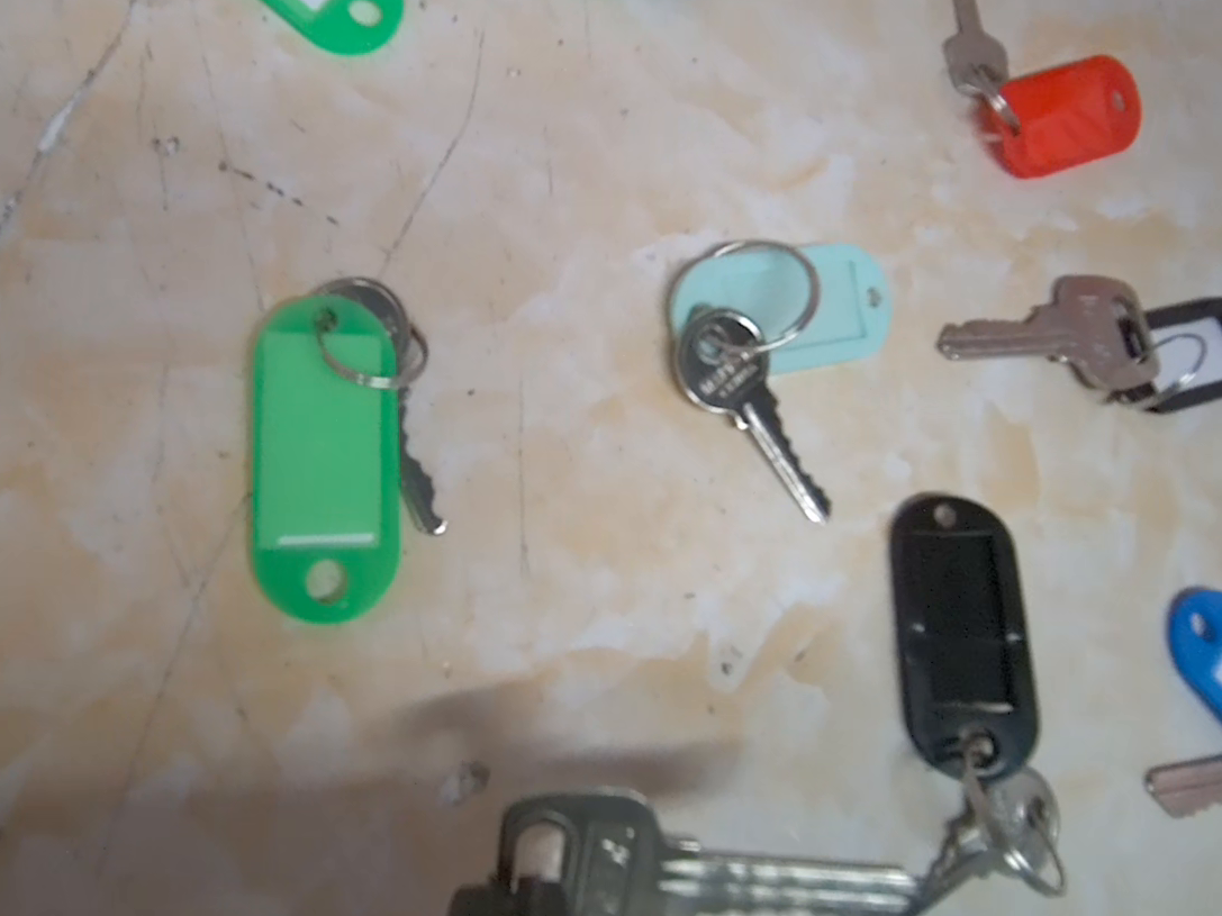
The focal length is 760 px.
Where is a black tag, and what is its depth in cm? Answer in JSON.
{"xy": [955, 563], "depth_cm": 14.1}
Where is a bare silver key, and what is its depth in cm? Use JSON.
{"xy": [722, 375], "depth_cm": 14.0}
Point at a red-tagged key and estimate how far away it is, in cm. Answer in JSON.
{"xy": [1074, 103], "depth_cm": 17.3}
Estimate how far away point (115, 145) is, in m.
0.122
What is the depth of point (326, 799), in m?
0.110
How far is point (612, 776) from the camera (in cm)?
12.1
